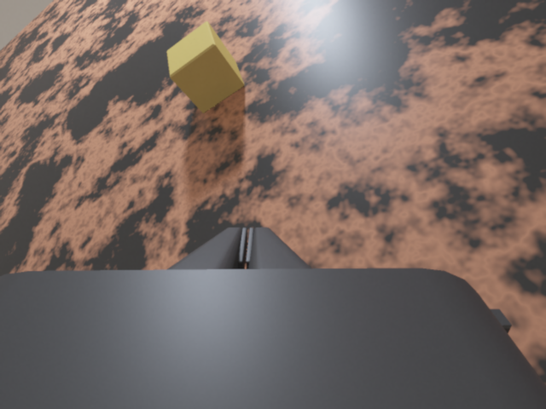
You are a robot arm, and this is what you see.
Estimate how far from the lens the block near (204, 68) is. Answer in centimetres. Answer: 27.9
Work out how far the surface at (471, 229) is from the camera's viewpoint. Answer in centimetres. Answer: 15.5
Depth of the surface at (363, 94) from the viewer? Answer in centimetres. Answer: 22.8
